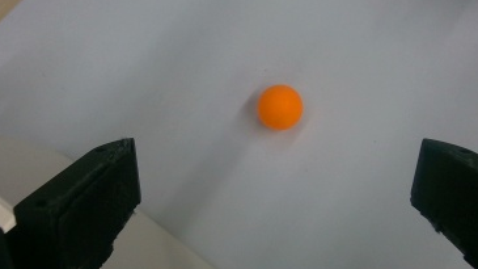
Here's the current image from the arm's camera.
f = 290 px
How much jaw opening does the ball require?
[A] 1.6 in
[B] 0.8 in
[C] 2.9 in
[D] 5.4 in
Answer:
[A] 1.6 in
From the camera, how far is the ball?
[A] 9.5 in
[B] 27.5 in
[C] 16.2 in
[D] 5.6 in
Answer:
[A] 9.5 in
